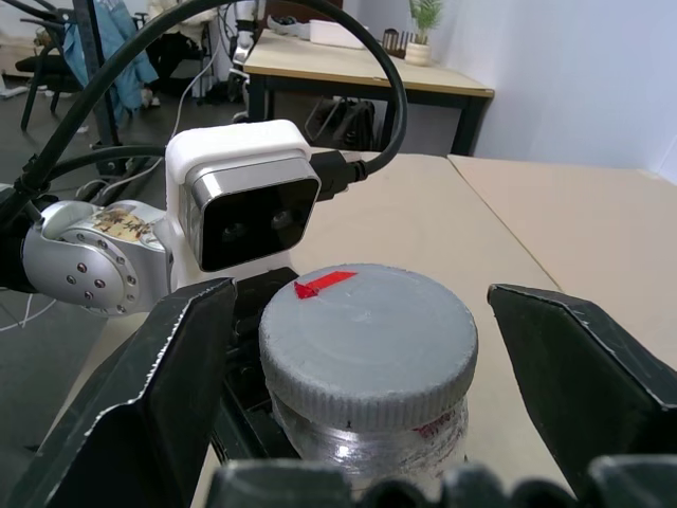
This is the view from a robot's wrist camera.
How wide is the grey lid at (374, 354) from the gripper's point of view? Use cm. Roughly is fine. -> 4 cm.
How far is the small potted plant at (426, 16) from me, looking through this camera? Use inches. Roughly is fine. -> 56 in.
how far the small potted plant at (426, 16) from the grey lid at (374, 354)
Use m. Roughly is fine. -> 1.62 m.
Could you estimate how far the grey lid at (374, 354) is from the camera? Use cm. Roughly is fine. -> 8 cm.
